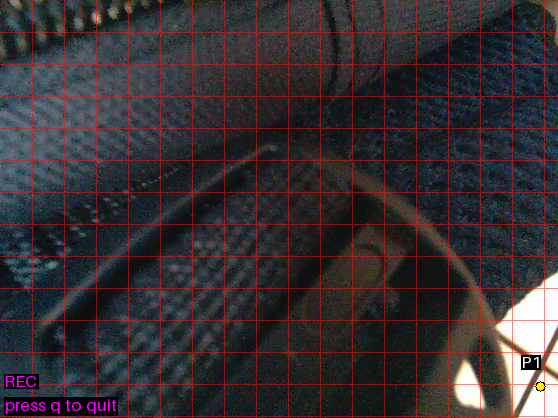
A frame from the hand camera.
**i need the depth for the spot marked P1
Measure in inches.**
5.8

